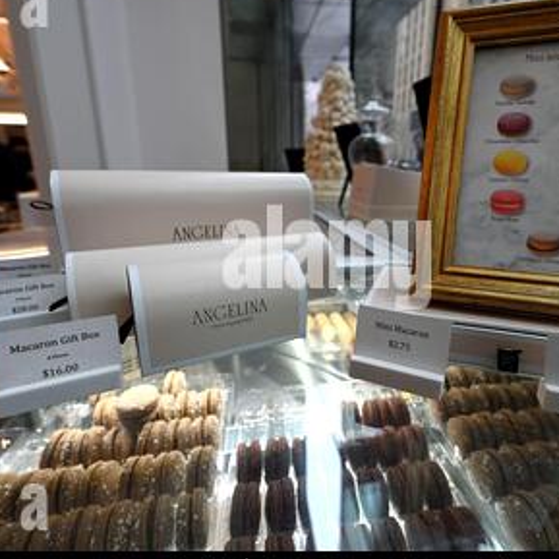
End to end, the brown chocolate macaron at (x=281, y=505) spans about 4.1 centimetres.
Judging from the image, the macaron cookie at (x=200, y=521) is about 4.4 centimetres long.
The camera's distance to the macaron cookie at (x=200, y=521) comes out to 33.8 centimetres.
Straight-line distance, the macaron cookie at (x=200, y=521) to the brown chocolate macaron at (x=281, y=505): 6.0 centimetres.
